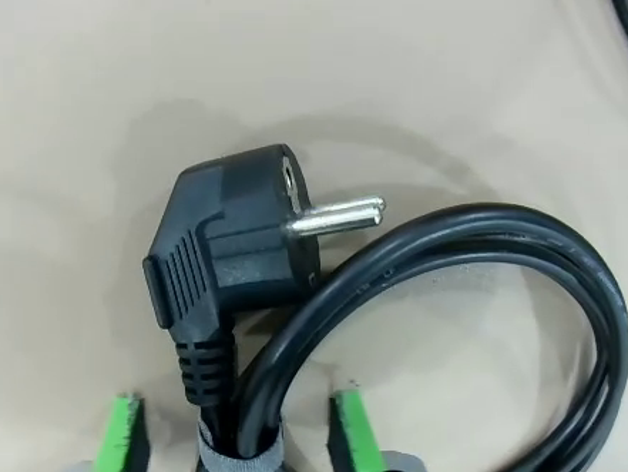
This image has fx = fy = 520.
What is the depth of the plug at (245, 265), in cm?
11.2
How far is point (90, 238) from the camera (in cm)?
12.8
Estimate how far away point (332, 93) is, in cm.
12.1
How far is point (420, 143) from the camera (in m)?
0.13
